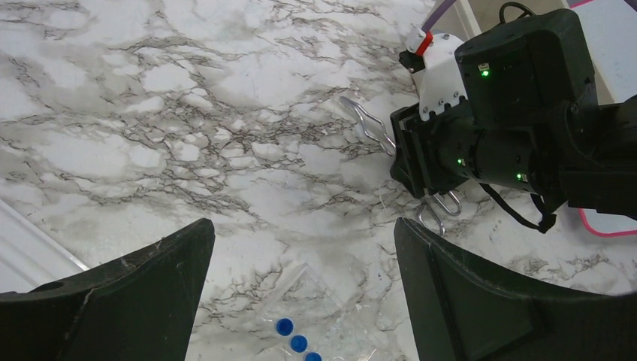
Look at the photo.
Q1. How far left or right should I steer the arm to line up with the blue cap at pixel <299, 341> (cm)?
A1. left: 1.1

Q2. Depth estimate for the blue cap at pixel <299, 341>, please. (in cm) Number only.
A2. 26.5

